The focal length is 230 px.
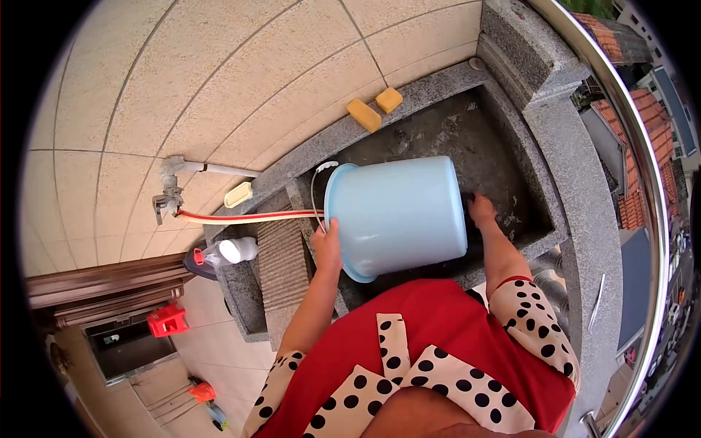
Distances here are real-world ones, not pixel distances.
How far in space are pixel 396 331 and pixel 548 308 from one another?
21.9cm

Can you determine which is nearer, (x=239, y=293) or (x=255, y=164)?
(x=255, y=164)

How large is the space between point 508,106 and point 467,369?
58.9cm

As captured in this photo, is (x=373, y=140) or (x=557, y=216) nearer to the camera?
(x=557, y=216)

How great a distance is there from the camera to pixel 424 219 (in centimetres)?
49.3

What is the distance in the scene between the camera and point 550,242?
42.8 cm

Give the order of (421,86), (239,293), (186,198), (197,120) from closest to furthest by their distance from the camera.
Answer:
(197,120), (421,86), (186,198), (239,293)

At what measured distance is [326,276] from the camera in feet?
1.40

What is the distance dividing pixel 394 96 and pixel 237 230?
98.1 cm

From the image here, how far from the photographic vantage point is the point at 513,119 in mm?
441

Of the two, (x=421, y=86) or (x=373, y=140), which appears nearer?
(x=421, y=86)

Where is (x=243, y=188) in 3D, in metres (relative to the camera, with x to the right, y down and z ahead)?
(-0.400, -0.110, 0.668)

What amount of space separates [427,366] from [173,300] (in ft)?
12.28

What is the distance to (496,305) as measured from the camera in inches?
10.98

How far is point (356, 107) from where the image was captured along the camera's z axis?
53.3 cm

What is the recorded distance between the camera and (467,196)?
0.66 meters

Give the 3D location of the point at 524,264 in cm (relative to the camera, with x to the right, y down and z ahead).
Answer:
(28.8, 7.7, 32.6)

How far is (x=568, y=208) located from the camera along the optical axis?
39.8cm

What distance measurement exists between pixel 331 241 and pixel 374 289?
13.33 inches

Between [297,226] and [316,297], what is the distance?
1.325 feet

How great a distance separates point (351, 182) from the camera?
1.834ft

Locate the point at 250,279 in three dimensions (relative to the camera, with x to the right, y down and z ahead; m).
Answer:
(-0.542, 0.278, 0.952)

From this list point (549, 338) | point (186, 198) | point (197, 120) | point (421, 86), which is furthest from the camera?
point (186, 198)
